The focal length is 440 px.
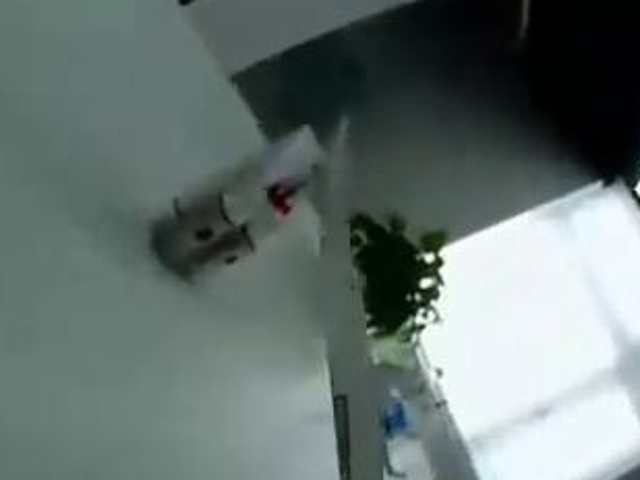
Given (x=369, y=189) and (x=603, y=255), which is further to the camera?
(x=369, y=189)

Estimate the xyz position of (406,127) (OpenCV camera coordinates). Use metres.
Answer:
(0.618, -0.837, 3.116)

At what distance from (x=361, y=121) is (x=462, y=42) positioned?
118.8 centimetres

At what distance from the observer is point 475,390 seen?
2301mm

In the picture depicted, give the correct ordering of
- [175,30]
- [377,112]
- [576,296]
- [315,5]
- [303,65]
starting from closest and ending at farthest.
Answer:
[175,30] → [576,296] → [315,5] → [377,112] → [303,65]

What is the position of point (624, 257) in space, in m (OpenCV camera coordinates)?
(1.927, 0.065, 2.320)

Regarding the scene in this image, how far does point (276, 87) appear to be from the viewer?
3628 mm

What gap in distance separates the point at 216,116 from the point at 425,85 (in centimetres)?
275.4

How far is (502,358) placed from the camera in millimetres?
2326

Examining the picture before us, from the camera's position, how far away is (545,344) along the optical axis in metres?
2.28

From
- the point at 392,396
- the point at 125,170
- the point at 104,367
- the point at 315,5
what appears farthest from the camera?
the point at 315,5

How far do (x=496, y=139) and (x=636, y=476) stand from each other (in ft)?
7.96

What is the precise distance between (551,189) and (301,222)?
207.5 cm

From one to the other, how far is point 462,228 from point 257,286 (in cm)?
225.6

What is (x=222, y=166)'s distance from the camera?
0.76 meters

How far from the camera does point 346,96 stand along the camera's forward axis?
3.38m

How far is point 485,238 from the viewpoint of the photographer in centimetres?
265.4

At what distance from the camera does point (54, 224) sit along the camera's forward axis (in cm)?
27.9

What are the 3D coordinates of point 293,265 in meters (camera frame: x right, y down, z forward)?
(-0.061, 0.058, 0.992)

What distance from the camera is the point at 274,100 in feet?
11.74

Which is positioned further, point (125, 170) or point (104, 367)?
point (125, 170)

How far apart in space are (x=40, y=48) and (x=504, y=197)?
2798mm

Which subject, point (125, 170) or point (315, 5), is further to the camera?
point (315, 5)
